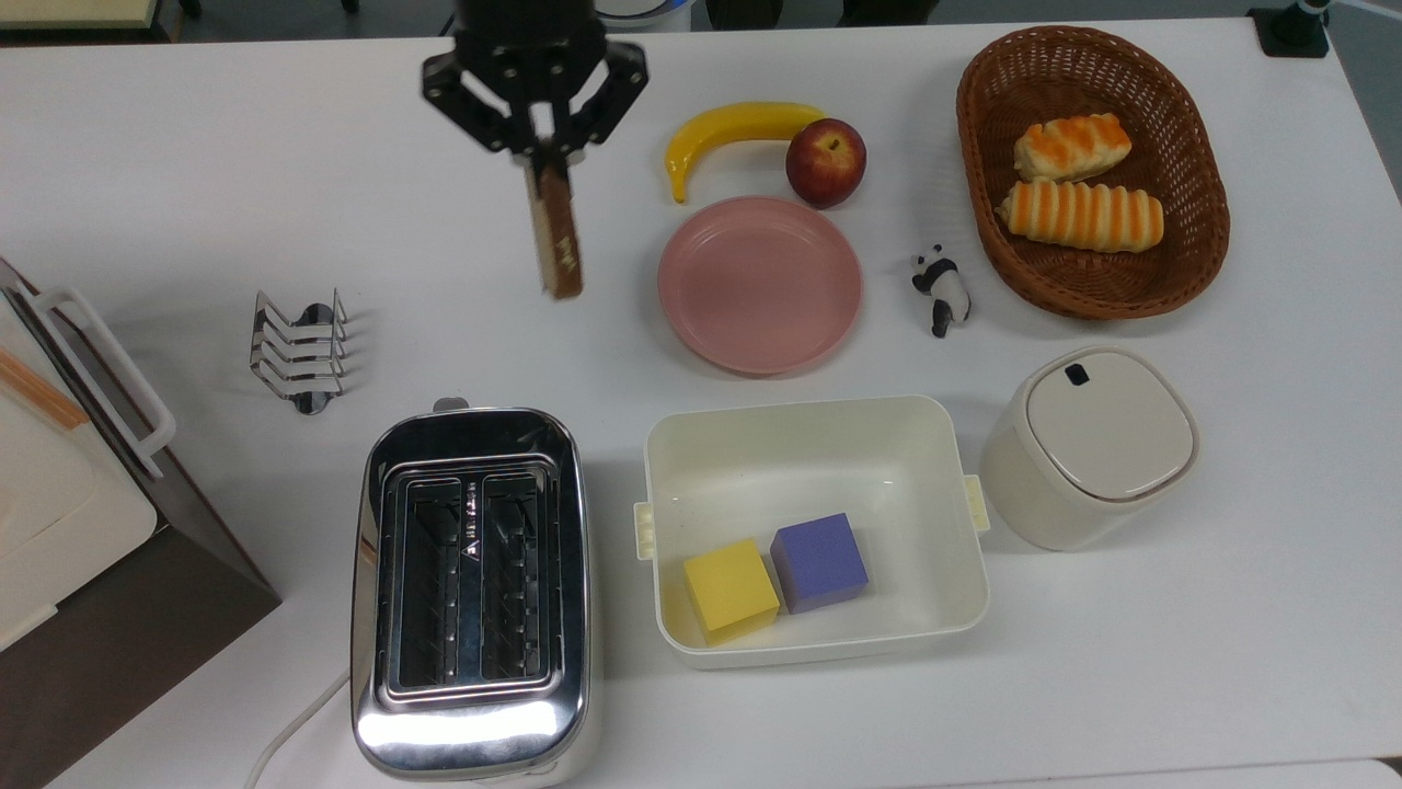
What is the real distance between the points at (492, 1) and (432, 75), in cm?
7.9
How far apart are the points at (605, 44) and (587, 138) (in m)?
0.063
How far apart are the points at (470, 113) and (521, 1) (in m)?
0.095
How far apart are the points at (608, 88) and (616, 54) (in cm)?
2.6
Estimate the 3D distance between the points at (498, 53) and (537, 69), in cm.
2.3
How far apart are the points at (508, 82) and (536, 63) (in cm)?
1.9
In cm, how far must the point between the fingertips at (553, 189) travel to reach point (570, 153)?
3.6
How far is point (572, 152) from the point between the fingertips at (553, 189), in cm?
3.7
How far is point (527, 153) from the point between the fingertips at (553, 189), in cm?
4.3
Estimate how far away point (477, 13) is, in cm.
49.7
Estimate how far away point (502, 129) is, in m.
0.583
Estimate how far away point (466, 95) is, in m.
0.566
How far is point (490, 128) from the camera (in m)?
0.574
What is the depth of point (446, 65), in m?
0.545
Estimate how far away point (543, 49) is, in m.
0.538
